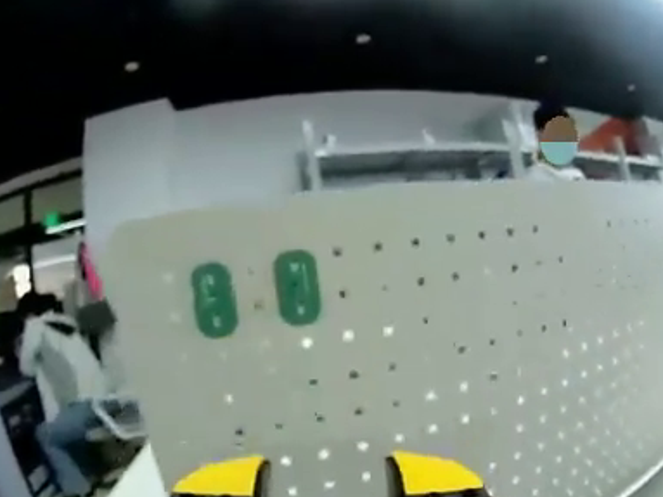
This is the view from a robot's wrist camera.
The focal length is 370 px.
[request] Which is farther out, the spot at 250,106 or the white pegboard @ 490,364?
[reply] The spot at 250,106 is the more distant one.
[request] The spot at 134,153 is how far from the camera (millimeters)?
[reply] That's 2430 mm.
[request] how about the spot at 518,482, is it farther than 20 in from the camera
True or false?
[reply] false
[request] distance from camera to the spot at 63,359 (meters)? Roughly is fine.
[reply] The camera is 1.39 m from the spot at 63,359.
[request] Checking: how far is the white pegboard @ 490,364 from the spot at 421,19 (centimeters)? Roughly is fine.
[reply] They're about 248 cm apart.
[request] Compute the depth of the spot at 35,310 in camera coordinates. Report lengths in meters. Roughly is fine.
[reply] Roughly 1.53 m.
